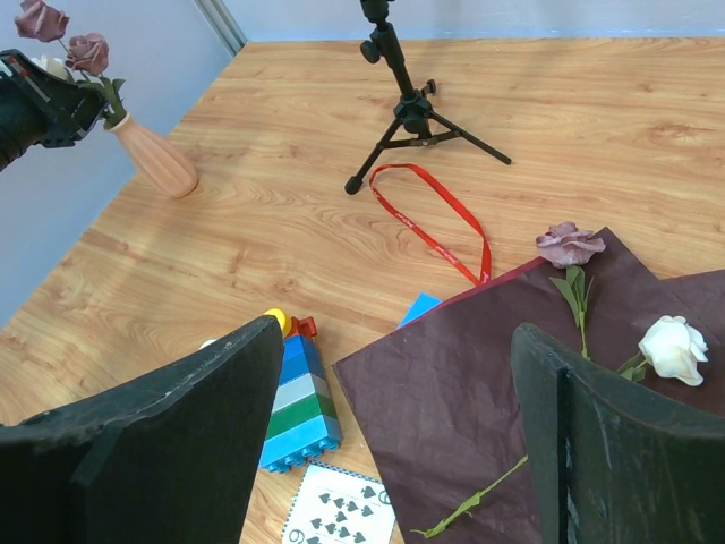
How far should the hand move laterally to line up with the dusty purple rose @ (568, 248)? Right 5.3 in
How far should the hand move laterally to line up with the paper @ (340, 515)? Left 2.1 in
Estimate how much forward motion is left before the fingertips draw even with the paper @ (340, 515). About 0.5 in
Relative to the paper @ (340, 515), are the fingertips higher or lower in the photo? Higher
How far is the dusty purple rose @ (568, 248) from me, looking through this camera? About 15.9 in
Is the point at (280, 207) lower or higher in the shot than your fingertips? Higher
